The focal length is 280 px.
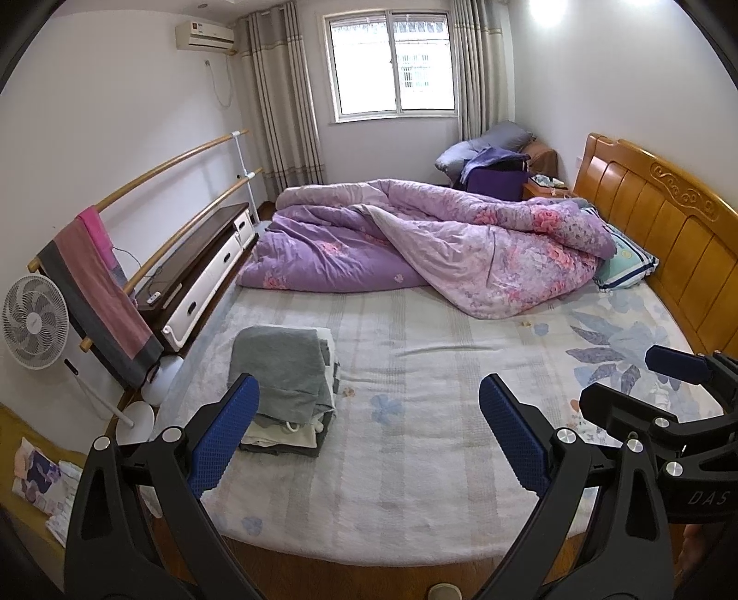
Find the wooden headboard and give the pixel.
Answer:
(668, 230)

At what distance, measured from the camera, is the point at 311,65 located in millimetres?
2284

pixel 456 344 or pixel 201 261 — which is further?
pixel 201 261

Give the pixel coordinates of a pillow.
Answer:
(627,260)

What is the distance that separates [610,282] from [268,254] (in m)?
1.59

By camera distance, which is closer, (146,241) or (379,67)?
(146,241)

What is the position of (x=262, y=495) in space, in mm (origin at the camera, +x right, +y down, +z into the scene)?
(-261, 486, 532)

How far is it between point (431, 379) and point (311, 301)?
1.808 feet

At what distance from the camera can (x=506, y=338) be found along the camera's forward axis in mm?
857

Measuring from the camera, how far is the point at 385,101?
2.69m

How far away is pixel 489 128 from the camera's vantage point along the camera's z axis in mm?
2576

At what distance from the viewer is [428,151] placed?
294.5cm

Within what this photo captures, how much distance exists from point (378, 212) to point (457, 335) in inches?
25.46

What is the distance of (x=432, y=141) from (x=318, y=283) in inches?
105.16

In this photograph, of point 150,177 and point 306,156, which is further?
point 306,156

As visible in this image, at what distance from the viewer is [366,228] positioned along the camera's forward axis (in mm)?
1262

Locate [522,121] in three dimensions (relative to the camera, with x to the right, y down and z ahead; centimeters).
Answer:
(169.4, -194.1, 231.6)

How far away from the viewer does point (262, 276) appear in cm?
113.2

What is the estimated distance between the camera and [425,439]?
63.8cm

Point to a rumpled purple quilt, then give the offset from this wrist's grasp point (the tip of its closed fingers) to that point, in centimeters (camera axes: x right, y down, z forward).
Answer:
[438, 240], offset (27.6, -26.0, 94.5)

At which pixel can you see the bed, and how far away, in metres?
[415,461], 0.595 metres
